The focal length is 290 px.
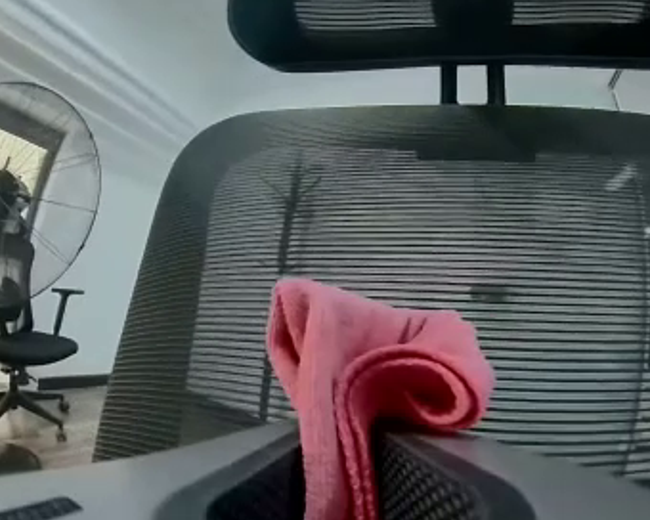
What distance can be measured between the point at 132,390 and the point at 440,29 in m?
0.341

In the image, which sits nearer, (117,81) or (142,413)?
(142,413)

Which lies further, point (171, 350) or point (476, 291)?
point (171, 350)

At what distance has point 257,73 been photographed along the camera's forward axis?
2.540m

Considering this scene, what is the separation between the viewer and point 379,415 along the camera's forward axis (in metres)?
0.090

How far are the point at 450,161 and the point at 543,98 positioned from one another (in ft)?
6.185

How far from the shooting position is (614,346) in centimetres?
10.0

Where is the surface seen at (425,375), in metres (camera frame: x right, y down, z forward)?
(0.033, 0.039, 0.088)

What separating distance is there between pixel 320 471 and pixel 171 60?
2.951m

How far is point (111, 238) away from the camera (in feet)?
6.670

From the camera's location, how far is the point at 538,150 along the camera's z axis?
0.169 metres

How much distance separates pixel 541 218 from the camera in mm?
146

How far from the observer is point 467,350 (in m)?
0.093

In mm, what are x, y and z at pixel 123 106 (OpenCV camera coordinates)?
(-1478, -1131, 1788)

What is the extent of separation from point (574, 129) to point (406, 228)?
160 mm

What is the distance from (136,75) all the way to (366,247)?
220.3 cm

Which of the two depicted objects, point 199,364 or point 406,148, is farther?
point 406,148

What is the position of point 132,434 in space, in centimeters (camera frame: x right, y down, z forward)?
(-12.9, 11.1, 15.3)

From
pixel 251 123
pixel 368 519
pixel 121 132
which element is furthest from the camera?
pixel 121 132

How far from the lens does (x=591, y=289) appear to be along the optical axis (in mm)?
116

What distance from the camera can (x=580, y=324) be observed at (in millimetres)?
113

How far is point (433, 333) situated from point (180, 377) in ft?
0.530

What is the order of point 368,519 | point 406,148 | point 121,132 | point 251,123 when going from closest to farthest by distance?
1. point 368,519
2. point 406,148
3. point 251,123
4. point 121,132
